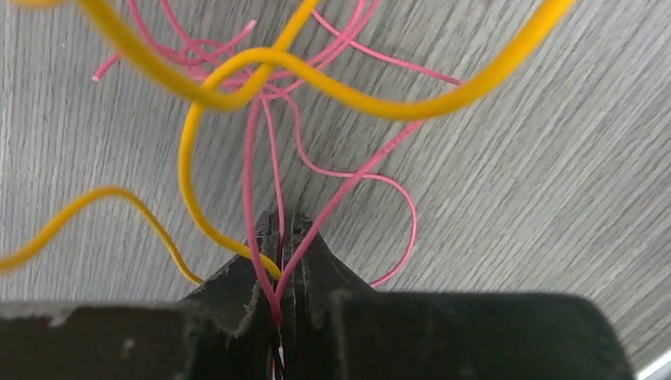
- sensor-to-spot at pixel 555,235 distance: 146 mm
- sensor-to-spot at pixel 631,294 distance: 155 mm
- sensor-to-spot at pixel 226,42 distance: 120 mm
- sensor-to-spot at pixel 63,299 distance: 182 mm
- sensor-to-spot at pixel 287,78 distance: 125 mm
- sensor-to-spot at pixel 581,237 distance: 145 mm
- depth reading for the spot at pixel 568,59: 117 mm
